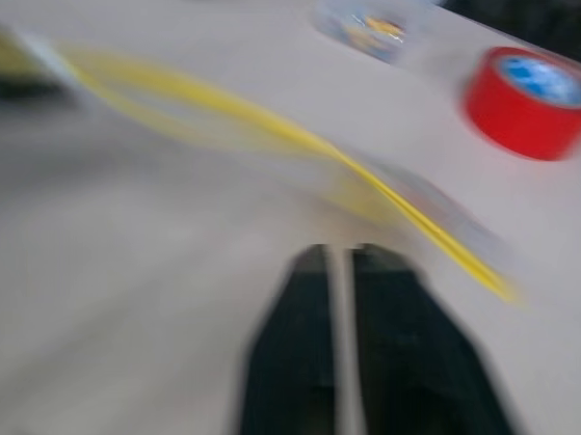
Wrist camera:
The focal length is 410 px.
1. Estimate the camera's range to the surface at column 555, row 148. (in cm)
33.0 cm
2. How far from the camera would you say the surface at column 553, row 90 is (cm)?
33.9 cm
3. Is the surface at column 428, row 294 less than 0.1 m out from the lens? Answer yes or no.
Yes
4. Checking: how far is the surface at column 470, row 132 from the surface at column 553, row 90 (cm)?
7.9 cm
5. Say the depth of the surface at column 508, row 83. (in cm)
32.6 cm
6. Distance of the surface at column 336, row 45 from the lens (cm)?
40.6 cm
